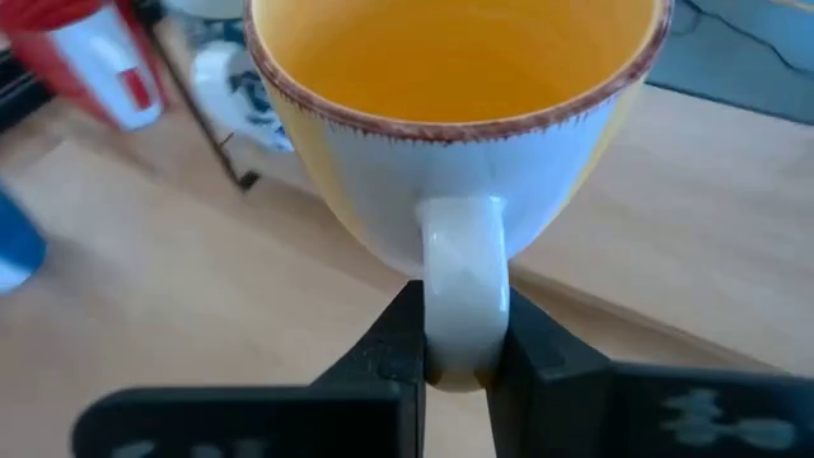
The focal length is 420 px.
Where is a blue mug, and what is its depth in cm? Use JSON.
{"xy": [20, 239], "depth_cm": 27.9}
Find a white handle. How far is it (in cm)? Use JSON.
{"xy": [462, 220], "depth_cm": 8.1}
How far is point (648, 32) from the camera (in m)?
0.079
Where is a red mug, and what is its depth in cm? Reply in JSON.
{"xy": [78, 38], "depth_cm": 29.2}
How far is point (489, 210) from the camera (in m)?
0.082
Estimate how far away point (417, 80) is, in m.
0.134
